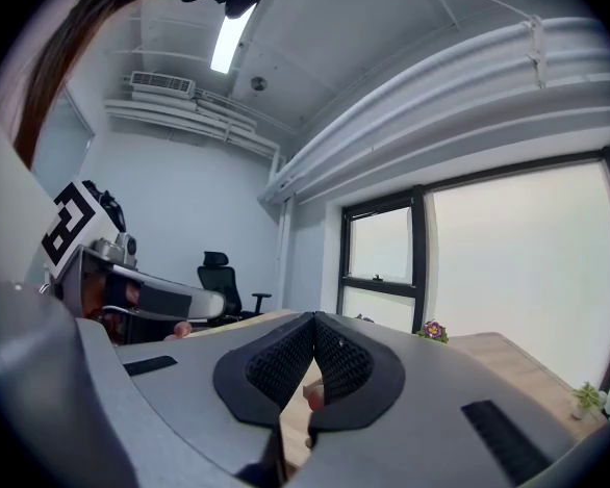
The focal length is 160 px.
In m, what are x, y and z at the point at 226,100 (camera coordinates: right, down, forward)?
(-1.105, -1.936, 1.547)

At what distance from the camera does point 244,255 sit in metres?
2.168

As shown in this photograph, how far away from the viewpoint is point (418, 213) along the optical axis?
3.531 feet

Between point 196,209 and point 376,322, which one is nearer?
point 376,322

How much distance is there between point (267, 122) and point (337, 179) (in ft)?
5.359

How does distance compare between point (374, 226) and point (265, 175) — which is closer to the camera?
point (374, 226)

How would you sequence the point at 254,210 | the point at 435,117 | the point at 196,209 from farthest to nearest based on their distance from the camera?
the point at 254,210 → the point at 196,209 → the point at 435,117

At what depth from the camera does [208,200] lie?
194.1 centimetres

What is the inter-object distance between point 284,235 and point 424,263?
1.626m

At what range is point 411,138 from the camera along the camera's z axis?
2.796 ft

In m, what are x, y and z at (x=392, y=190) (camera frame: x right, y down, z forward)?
(0.806, -0.485, 1.272)

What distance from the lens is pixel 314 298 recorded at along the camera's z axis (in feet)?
5.612

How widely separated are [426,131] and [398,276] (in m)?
1.182

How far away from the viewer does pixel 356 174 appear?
1.377 m

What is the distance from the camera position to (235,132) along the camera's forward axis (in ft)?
5.788

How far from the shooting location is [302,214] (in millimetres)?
2189

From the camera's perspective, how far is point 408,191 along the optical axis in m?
1.175

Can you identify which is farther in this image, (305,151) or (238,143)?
(238,143)

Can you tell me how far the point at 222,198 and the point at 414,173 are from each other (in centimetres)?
226.8

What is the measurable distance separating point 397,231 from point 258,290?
195.9 centimetres

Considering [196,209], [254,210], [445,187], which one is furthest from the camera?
[254,210]

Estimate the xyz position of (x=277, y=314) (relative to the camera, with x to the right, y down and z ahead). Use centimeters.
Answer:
(-18.2, 46.4, 98.1)

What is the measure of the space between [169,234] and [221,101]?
1965 mm
